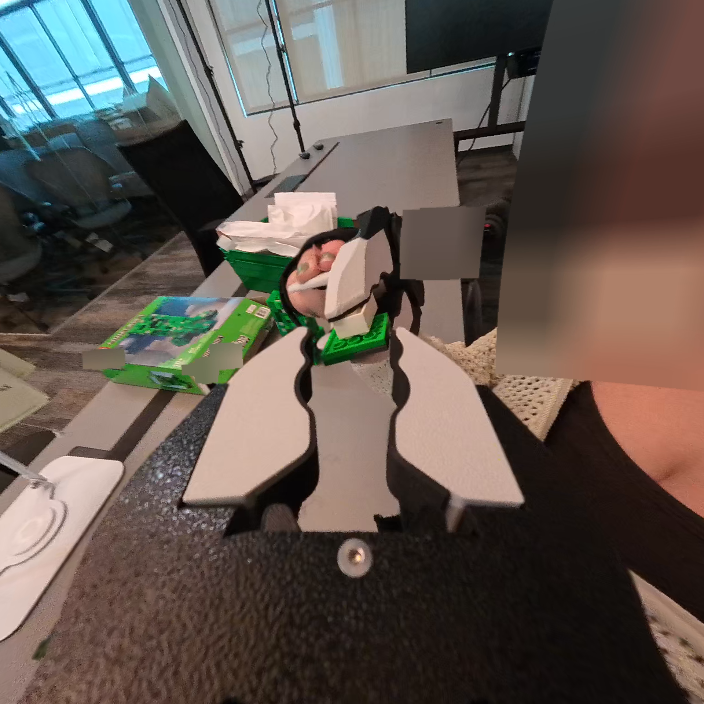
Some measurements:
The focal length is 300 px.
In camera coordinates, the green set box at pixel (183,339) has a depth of 24 in.
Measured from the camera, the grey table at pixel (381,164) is 47 in away.
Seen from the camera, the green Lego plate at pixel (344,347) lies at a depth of 5 in.
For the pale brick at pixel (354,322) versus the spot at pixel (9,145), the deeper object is the spot at pixel (9,145).
